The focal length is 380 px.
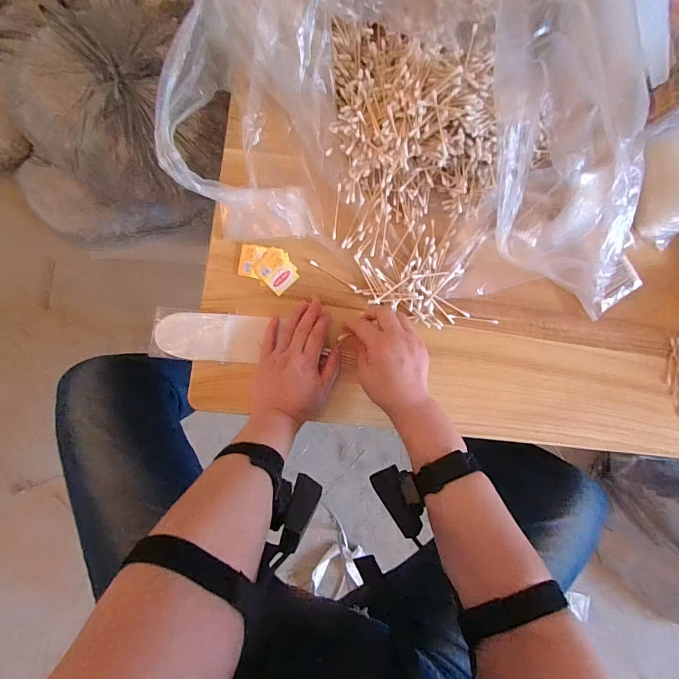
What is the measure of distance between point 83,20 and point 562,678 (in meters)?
1.08

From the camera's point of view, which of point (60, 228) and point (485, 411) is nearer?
point (485, 411)

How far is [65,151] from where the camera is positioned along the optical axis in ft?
2.33

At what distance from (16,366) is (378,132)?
972 millimetres

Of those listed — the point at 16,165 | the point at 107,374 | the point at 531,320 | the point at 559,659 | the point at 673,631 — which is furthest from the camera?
the point at 673,631

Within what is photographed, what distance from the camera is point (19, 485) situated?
856 mm

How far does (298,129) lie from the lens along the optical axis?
0.46m

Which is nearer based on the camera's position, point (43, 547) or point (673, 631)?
point (43, 547)

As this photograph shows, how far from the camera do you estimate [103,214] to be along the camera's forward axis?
872 mm

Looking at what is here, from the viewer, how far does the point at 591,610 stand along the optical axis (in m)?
1.03

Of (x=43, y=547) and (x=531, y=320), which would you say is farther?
(x=43, y=547)

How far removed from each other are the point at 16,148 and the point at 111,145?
0.35 metres

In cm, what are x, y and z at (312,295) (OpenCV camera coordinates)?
(-3.7, -6.0, 50.0)

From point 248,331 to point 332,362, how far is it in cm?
11.4

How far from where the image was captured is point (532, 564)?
1.126ft

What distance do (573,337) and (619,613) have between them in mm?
939

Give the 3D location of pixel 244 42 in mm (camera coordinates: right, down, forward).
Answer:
(-113, -350, 435)

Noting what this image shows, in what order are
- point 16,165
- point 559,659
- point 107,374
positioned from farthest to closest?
point 16,165 → point 107,374 → point 559,659

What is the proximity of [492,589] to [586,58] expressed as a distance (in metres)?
0.58

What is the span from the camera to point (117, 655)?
0.18 meters

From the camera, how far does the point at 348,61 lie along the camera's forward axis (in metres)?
0.47

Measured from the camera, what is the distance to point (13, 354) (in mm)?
874

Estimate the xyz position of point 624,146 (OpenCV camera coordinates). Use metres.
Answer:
(0.270, -0.185, 0.368)
